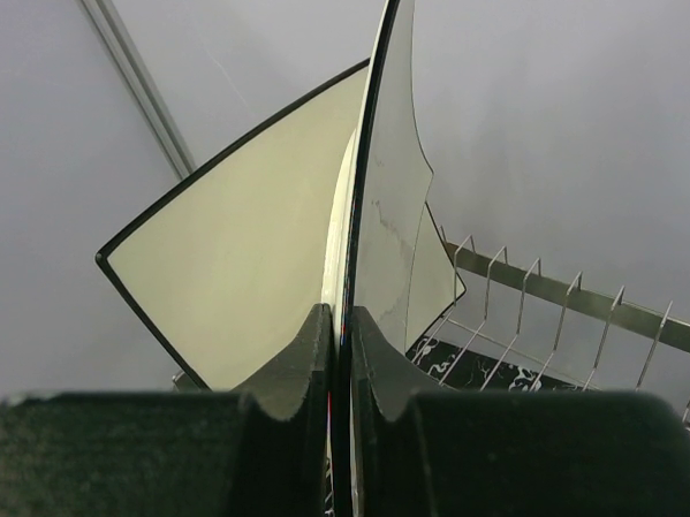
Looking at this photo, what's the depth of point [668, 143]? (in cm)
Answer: I'd say 37.0 centimeters.
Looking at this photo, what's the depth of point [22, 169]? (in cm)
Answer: I'd say 58.5 centimeters.
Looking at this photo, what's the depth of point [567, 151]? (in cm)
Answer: I'd say 41.9 centimeters.
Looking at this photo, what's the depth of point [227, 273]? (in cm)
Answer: I'd say 24.6 centimeters.
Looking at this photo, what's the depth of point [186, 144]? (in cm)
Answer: I'd say 74.8 centimeters.
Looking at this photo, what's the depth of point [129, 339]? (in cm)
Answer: I'd say 77.6 centimeters.
